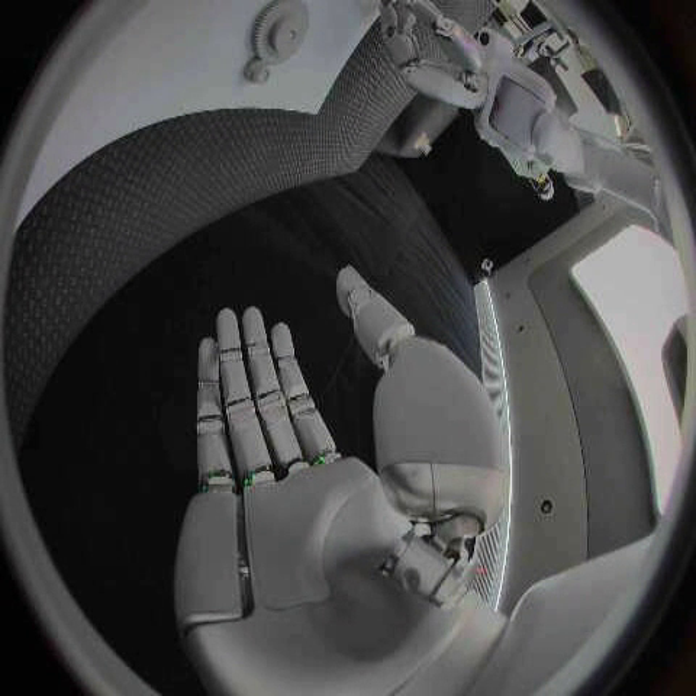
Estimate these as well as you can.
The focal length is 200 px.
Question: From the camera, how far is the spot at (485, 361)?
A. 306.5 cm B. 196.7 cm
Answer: B

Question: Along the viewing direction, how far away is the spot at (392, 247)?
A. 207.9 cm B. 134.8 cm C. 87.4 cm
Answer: B

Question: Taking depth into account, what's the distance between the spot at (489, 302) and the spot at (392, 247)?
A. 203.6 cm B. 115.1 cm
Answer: A

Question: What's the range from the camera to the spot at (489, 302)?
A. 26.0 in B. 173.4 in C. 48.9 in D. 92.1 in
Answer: D

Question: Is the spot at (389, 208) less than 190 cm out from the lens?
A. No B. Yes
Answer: B

